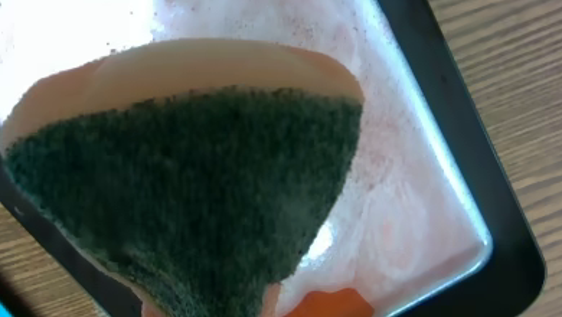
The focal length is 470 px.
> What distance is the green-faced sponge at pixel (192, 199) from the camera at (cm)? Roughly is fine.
7
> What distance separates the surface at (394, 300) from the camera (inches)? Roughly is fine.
11
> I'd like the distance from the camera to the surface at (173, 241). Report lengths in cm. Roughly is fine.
7
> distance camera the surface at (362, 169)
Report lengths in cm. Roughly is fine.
25
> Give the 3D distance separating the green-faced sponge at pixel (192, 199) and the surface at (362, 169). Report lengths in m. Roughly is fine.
0.19
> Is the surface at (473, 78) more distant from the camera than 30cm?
No.
